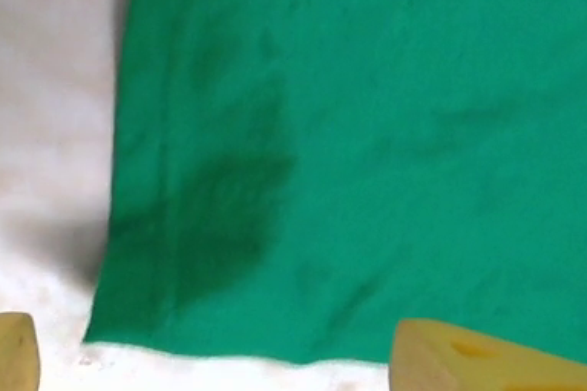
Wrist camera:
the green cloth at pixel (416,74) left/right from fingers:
right by 3.1 inches
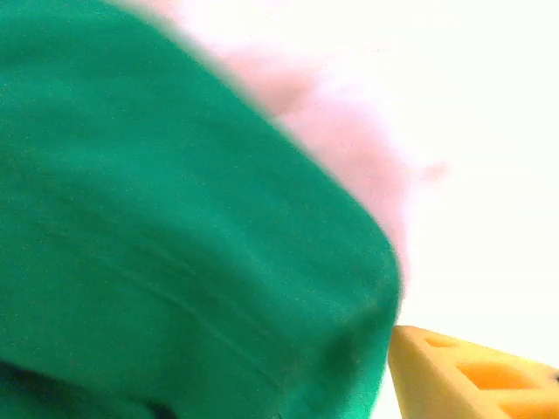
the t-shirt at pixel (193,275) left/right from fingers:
left by 0.9 inches
